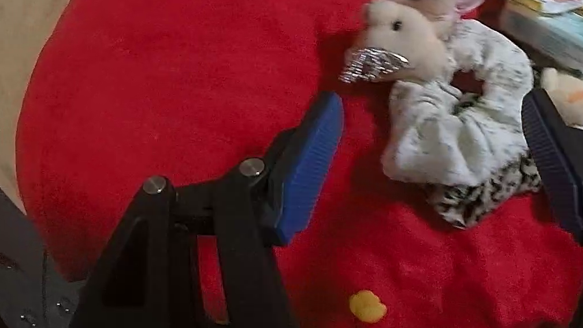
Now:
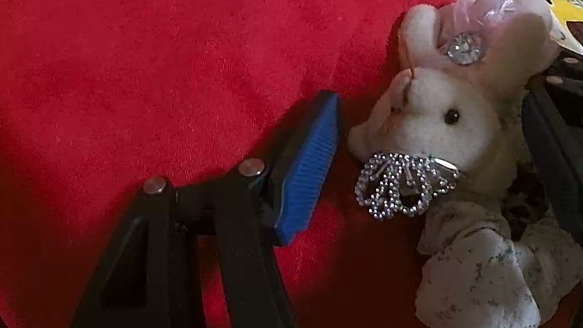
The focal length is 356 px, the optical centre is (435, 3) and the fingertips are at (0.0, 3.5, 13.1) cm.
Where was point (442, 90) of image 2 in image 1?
[389, 10]
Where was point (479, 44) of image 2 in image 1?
out of view
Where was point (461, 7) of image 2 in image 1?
out of view
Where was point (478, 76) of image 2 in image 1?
[424, 5]
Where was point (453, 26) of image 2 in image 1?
out of view
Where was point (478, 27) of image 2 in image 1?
out of view
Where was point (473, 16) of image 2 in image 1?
out of view
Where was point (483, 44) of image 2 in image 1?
out of view
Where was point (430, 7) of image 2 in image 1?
out of view
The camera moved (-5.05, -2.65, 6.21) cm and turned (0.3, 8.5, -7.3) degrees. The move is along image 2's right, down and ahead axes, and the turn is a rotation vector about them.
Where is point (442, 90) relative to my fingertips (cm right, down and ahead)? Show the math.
In image 1: (389, 10)
Lens distortion: small
Without the rotation = (389, 10) rotated by (-0.3, -8.5, 7.3) degrees = (333, 3)
Disparity in x = 333 - 442 = -109 px
Pixels from centre = 333 - 435 = -102 px
Depth = (focal length × move right - pixels from centre × move ahead) / disparity = (356 × (-5.05) - (-102) × 6.21) / (-109) = (-1797.8 - (-633.42)) / (-109) = -1164.38 / (-109) = 10.7 cm
Right of the camera = (x - centre x) × depth / focal length = (442 - 435) × 10.7 / 356 = 0.2 cm
Down from the camera = (y - centre y) × depth / focal length = (90 - 3) × 10.7 / 356 = 2.6 cm
From the fingertips = (right, down, depth) - fingertips = (0.2, 2.6, 10.7) - (0.0, 3.5, 13.1) = (0.2, -0.9, -2.4) cm
Between the fingers? maybe
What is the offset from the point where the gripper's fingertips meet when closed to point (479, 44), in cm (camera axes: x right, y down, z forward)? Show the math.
In image 1: out of view, so can't triangulate
Depth ≈ 13.0 cm
Right of the camera = (x - centre x) × depth / focal length = (479 - 435) × 13.0 / 356 = 1.6 cm
Down from the camera = (y - centre y) × depth / focal length = (44 - 3) × 13.0 / 356 = 1.5 cm
From the fingertips = (right, down, depth) - fingertips = (1.6, 1.5, 13.0) - (0.0, 3.5, 13.1) = (1.6, -2.0, -0.1) cm
Between the fingers? no
